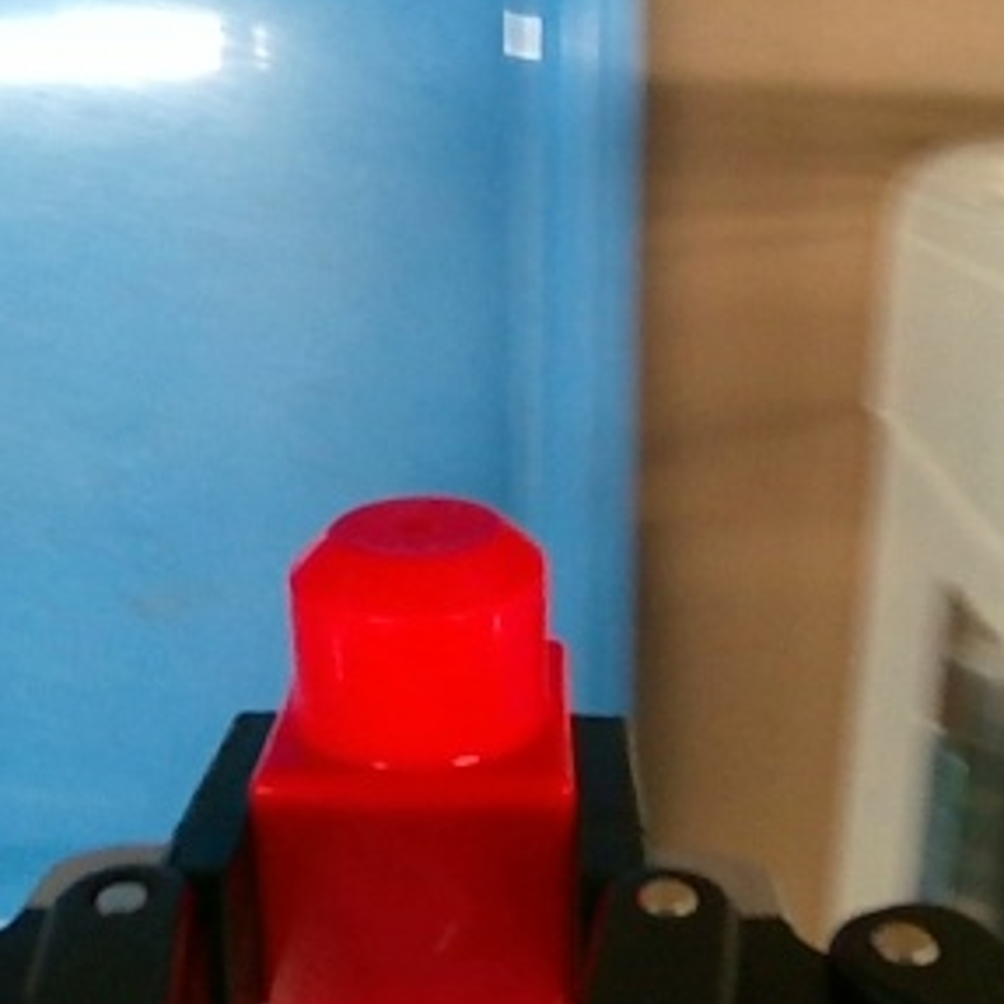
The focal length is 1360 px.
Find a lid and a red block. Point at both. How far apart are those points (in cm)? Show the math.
Lid: pixel (68, 197), depth ≈ 35.2 cm
Red block: pixel (411, 792), depth ≈ 13.1 cm
Difference across the image ≈ 13.2 cm
Depth difference = 35.2 - 13.1 = 22.1 cm
Total distance = sqrt(difference across the image^2 + depth difference^2) = sqrt(13.2^2 + 22.1^2) = 25.7 cm
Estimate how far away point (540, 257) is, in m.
0.355
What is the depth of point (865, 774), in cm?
39.3
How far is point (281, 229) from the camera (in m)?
0.356
